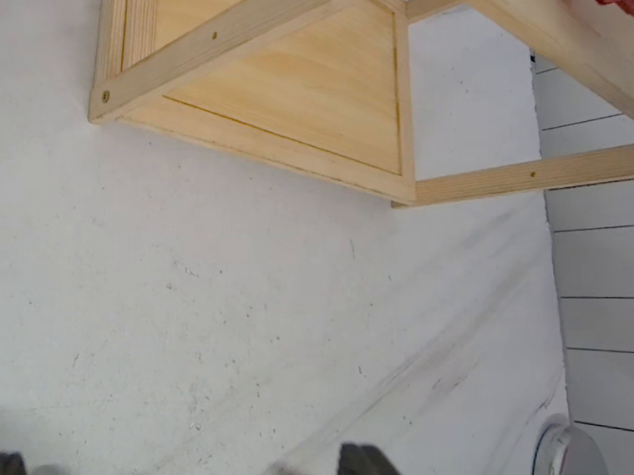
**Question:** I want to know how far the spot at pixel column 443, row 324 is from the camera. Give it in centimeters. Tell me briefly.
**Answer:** 58.0 cm, roughly.

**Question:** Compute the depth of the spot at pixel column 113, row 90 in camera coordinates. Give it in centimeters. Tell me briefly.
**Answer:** 28.1 cm, roughly.

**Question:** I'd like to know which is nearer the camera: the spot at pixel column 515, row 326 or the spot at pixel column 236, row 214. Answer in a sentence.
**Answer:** The spot at pixel column 236, row 214 is closer to the camera.

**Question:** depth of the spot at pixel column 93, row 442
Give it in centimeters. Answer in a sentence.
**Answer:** It's 29.3 cm away.

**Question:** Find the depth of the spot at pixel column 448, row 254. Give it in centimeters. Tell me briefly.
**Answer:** Around 60.1 cm.

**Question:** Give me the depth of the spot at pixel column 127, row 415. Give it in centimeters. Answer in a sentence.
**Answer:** The spot at pixel column 127, row 415 sits about 31.0 cm away.

